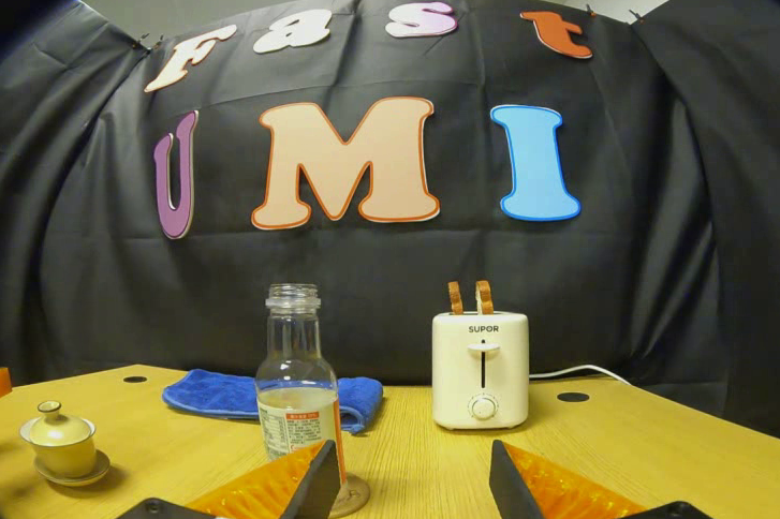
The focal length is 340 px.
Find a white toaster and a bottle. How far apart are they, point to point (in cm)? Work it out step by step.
White toaster: at (480, 345), depth ≈ 38.7 cm
Bottle: at (298, 385), depth ≈ 20.2 cm
Difference in the image plane ≈ 14.4 cm
Depth difference = 38.7 − 20.2 = 18.5 cm
Distance = √(difference in the image plane² + depth difference²) = √(14.4² + 18.5²) = 23.4 cm
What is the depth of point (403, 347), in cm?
63.9
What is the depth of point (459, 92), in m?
0.606
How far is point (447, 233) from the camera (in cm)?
62.0
